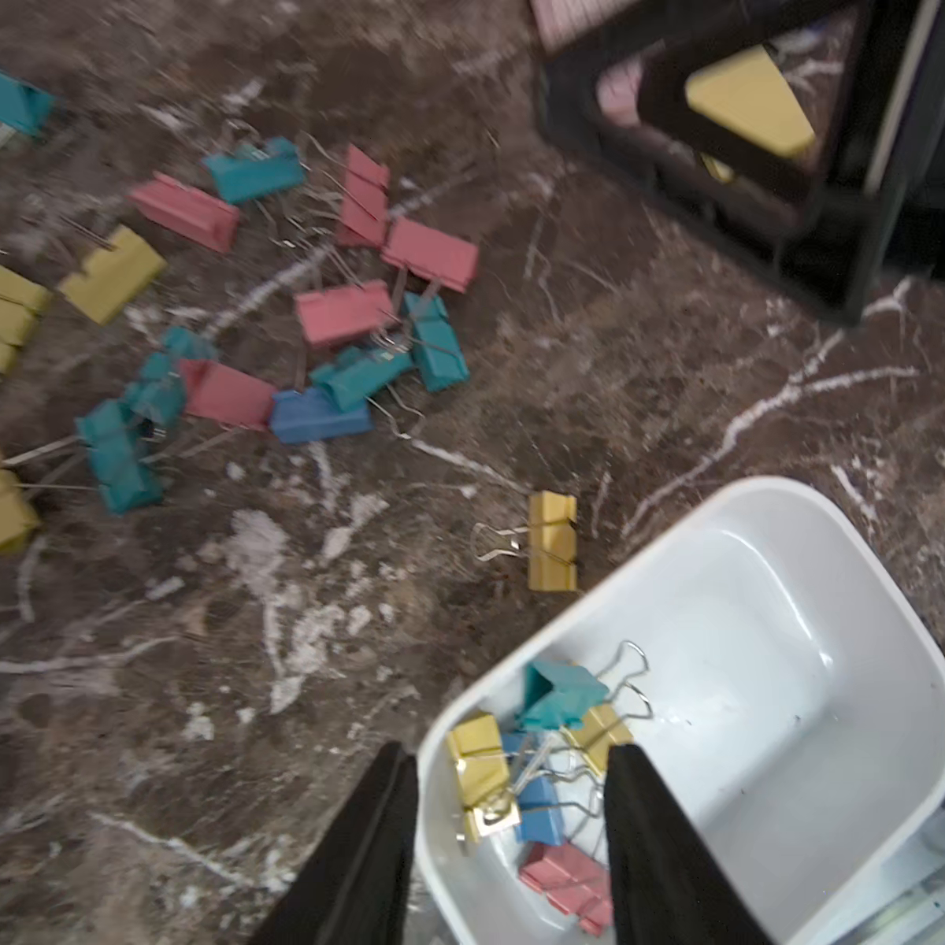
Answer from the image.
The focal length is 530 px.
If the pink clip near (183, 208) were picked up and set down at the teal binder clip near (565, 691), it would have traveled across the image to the right.
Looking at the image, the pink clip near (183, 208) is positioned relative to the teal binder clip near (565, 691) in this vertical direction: up.
